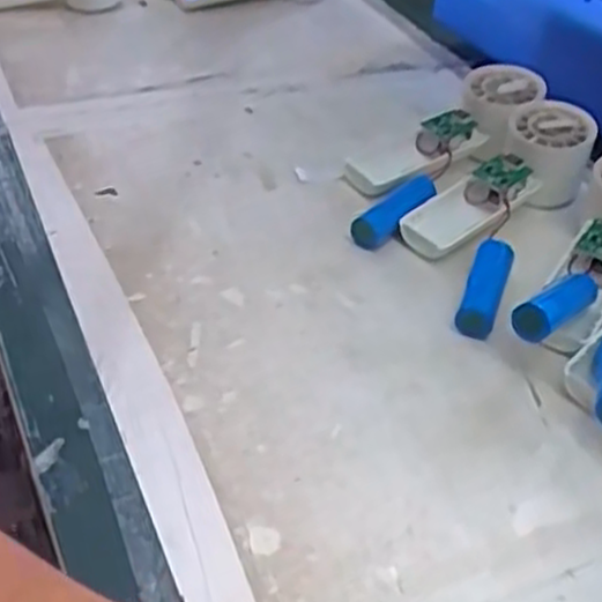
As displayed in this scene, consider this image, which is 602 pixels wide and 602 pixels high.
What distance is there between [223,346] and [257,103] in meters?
0.268

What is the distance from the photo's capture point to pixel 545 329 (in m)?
0.460

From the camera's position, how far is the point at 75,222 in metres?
0.555

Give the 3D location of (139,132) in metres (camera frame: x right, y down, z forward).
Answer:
(-0.117, -0.122, 0.634)

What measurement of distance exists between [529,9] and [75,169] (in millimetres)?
373

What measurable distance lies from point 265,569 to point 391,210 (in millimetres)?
258

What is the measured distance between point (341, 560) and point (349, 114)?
1.240ft

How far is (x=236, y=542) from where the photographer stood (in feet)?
1.258

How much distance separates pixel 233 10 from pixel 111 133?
23.3 cm

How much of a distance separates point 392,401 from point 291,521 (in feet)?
0.306

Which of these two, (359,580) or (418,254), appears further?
(418,254)

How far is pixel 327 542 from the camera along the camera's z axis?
0.385m

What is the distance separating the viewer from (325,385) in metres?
0.457

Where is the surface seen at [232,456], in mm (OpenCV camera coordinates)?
(-32, 73, 416)

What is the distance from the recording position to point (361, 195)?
0.580 m

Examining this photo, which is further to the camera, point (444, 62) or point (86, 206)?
point (444, 62)

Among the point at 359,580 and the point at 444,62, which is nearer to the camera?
the point at 359,580

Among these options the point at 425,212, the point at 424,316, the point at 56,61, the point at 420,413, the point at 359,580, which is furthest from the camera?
the point at 56,61

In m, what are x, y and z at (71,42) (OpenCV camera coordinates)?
(-0.187, -0.211, 0.711)

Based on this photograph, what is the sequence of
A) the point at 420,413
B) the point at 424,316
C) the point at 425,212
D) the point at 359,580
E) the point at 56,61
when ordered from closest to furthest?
the point at 359,580
the point at 420,413
the point at 424,316
the point at 425,212
the point at 56,61

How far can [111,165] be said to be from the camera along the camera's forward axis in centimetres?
59.6

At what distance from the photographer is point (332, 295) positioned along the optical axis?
51.3 cm

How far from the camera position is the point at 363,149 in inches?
24.67
